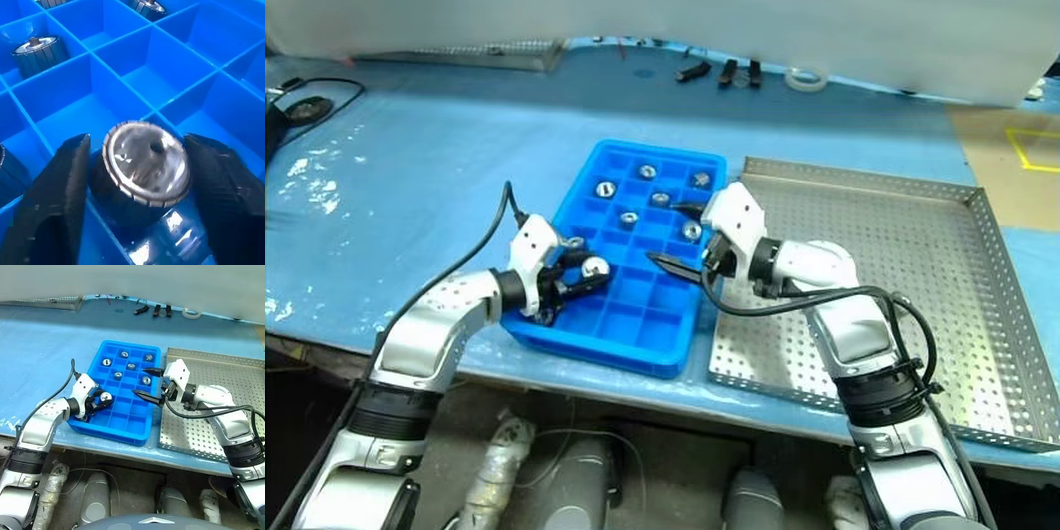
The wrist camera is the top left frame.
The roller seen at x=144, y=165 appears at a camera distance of 0.091 m.
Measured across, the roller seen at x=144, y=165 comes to 0.042 m.
